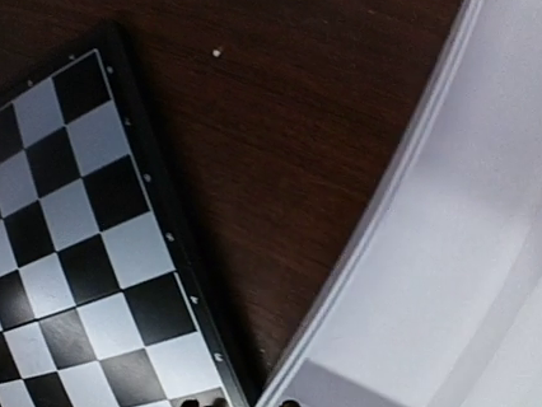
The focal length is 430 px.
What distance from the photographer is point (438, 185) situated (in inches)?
7.97

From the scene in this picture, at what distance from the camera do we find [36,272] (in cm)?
21.9

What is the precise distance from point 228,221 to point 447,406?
0.148 m

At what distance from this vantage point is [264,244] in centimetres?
21.8

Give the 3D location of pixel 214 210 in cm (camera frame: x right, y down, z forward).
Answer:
(-2.9, 0.4, 22.1)

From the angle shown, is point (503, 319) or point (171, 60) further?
point (171, 60)

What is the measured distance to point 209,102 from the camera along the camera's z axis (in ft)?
0.724

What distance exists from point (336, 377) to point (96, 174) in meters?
0.164

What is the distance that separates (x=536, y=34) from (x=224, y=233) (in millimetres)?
201

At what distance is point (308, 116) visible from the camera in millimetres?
214

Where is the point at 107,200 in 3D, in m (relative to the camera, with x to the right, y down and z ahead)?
(-0.084, -0.001, 0.212)

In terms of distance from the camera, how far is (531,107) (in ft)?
0.637

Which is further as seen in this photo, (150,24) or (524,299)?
(150,24)

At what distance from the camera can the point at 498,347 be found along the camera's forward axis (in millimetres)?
197

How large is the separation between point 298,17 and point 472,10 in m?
0.091

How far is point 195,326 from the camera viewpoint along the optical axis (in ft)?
0.677

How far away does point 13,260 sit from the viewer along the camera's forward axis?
0.221 metres

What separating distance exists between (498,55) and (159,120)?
0.185 metres

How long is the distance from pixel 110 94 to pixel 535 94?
225mm

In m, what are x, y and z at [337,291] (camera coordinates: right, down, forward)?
(0.027, 0.036, 0.173)
